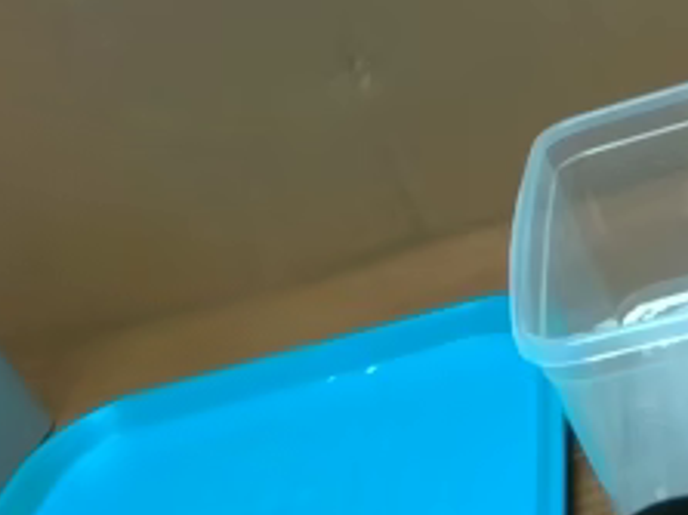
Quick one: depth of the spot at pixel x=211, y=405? approximately 56.8 cm
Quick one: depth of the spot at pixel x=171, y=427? approximately 57.0 cm
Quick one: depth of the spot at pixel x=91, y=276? approximately 72.5 cm
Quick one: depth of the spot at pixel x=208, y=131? approximately 65.0 cm
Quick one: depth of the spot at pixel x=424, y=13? approximately 58.2 cm
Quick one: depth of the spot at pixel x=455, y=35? approximately 58.4 cm
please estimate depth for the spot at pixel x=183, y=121 approximately 65.1 cm
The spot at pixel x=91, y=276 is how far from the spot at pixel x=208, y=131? approximately 14.8 cm
